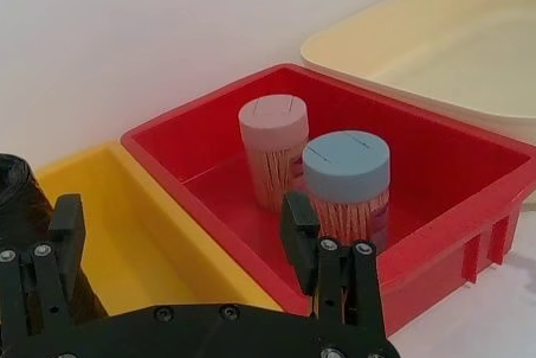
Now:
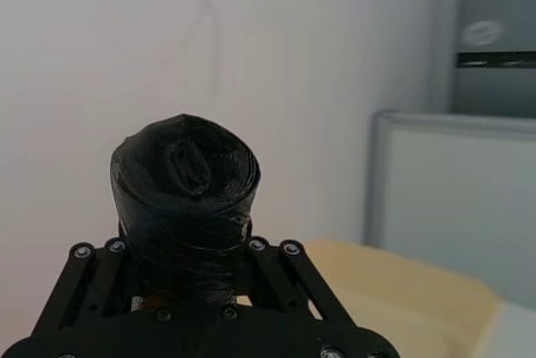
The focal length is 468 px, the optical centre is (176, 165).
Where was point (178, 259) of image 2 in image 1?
moved
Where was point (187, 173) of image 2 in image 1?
moved
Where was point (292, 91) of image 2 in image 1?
out of view
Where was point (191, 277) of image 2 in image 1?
moved
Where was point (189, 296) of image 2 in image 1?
moved
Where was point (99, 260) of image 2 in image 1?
on the gripper
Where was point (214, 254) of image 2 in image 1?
moved
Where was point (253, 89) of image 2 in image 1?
out of view
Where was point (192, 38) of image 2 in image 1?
out of view
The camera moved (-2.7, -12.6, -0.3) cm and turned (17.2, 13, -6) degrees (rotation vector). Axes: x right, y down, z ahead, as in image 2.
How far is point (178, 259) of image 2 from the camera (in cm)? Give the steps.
In image 1: it moved, so can't triangulate
Depth ≈ 14.1 cm
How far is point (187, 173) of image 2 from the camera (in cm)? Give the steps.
In image 1: it moved, so can't triangulate
Depth ≈ 14.1 cm
